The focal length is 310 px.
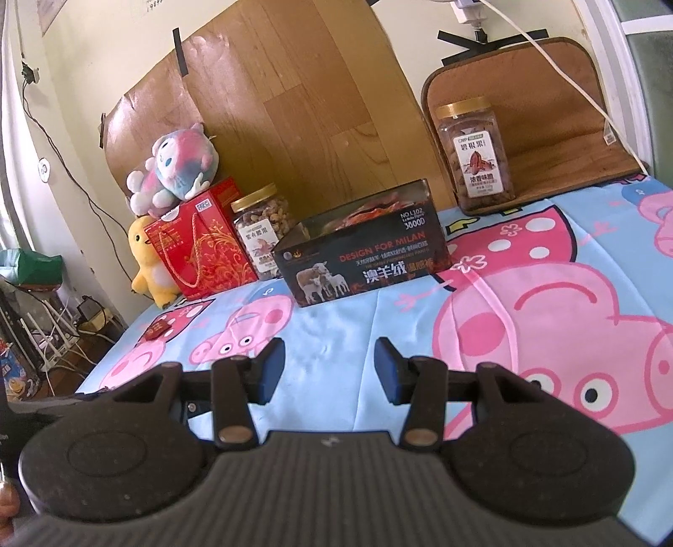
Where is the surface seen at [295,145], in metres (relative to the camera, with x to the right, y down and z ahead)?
(-0.061, -0.238, 0.570)

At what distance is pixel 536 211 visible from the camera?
1.129ft

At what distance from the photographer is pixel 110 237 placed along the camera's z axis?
2.558ft

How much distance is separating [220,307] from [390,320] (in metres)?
0.338

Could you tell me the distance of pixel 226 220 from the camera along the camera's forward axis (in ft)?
1.752

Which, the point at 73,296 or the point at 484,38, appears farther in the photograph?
the point at 73,296

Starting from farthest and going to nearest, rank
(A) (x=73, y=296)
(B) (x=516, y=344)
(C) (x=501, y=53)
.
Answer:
(A) (x=73, y=296) → (C) (x=501, y=53) → (B) (x=516, y=344)

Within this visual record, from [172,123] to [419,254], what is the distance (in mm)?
607

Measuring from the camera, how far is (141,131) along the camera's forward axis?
61.2cm

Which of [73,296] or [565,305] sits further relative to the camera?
[73,296]

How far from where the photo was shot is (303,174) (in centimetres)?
59.7

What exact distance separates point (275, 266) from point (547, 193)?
455 millimetres

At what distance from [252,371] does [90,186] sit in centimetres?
98.0

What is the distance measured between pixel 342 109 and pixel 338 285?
33.9 cm

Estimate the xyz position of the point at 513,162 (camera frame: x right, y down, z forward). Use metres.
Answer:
(0.328, -0.190, 0.461)

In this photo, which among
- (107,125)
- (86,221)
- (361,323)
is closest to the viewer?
(361,323)

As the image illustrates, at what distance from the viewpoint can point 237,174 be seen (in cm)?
62.5

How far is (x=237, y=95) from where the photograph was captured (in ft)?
1.764

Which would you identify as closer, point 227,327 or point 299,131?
point 227,327

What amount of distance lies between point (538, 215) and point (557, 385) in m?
0.261

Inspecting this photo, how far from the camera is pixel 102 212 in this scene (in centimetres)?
75.6

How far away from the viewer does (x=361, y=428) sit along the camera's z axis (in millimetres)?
206

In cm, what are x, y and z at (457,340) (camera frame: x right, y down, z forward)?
(10.6, 5.8, 23.5)
